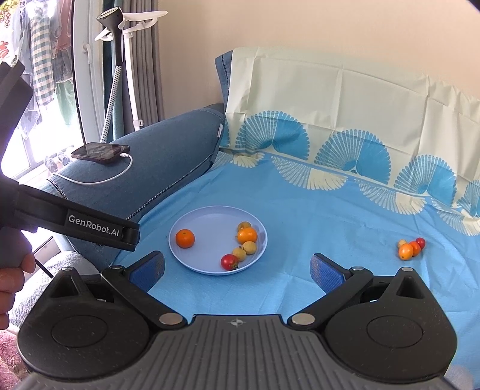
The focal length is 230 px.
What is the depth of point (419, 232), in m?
0.444
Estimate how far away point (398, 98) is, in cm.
52.1
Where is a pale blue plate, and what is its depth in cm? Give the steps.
Location: (214, 225)
Edge pixels: (169, 240), (267, 240)
Size in pixels = 267 - 169 = 98 px
True size: about 18.9 cm
Distance = focal length * true size / size in pixels = 230 * 18.9 / 98 = 44.4 cm
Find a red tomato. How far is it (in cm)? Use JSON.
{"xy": [229, 262], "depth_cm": 37.4}
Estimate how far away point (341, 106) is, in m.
0.608
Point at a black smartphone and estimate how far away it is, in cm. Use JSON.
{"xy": [102, 153], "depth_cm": 41.2}
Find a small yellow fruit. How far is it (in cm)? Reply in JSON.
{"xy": [249, 247], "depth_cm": 40.8}
